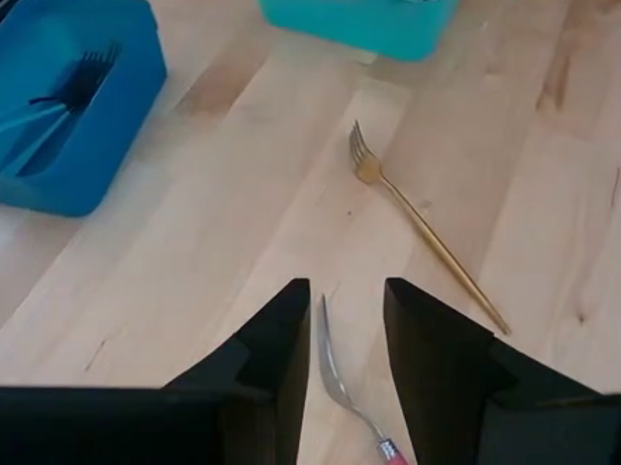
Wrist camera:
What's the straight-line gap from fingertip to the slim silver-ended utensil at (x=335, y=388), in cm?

about 18.5 cm

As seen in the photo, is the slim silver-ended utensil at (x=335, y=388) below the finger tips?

yes

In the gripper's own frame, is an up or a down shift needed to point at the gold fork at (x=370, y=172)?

down

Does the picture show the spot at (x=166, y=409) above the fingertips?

no

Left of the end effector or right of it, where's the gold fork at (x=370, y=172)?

right

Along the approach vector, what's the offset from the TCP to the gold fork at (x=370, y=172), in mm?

about 238 mm

